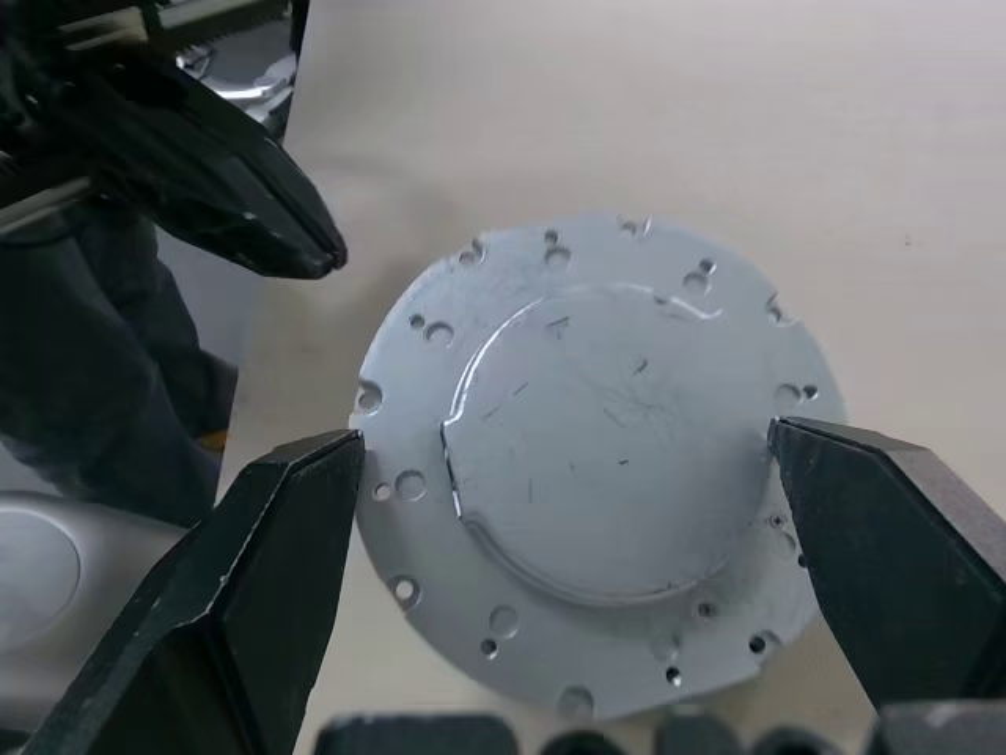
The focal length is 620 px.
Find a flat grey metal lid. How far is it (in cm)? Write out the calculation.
Pixel: (590, 458)
Endpoints: (558, 712), (624, 219)
Size in pixels = √((624 − 558)² + (712 − 219)²) = 497 px
Actual size ≈ 8.0 cm
Distance = focal length × actual size / size in pixels = 620 × 8.0 / 497 = 10.0 cm
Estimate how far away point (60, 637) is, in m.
0.282
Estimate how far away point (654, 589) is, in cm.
9.4
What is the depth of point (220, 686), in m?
0.060
